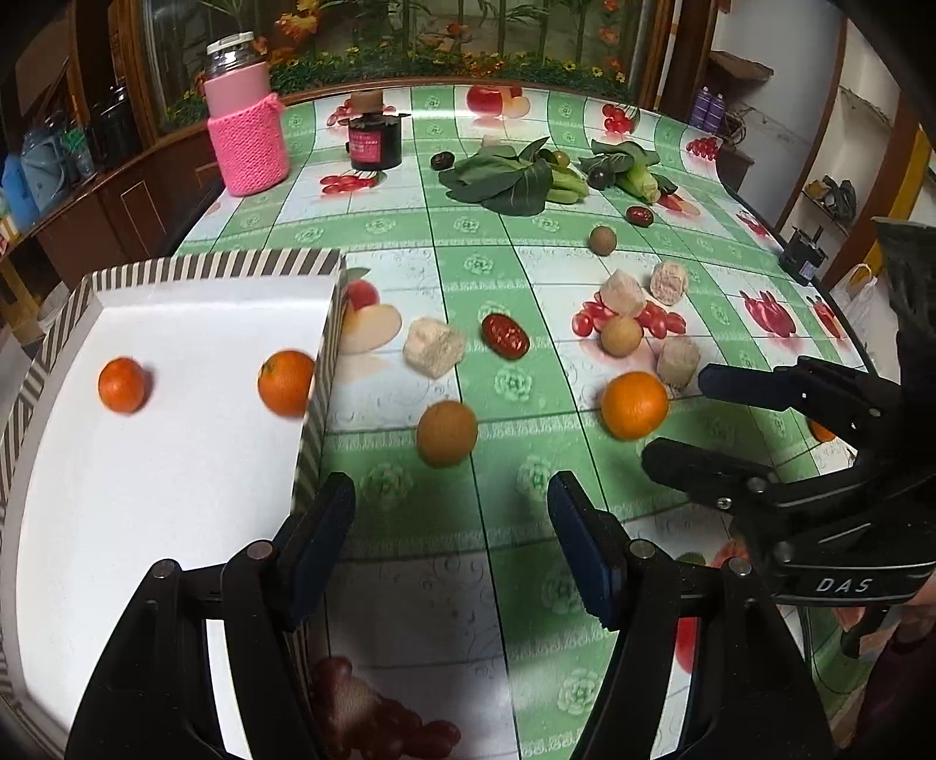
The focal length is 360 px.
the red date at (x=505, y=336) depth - 19 centimeters
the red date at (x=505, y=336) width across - 2 centimeters
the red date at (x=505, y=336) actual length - 3 centimeters
